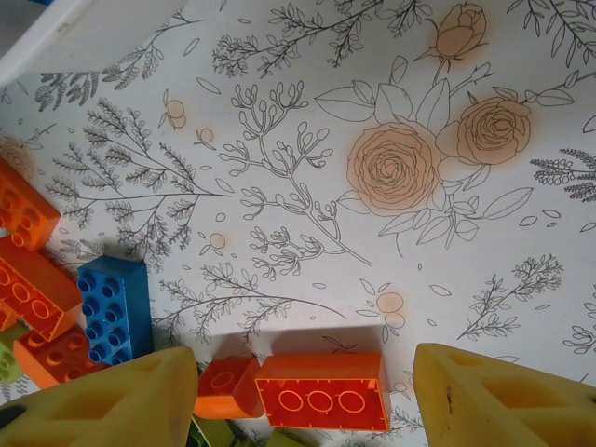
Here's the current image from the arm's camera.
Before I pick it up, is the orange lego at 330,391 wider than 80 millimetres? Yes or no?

No.

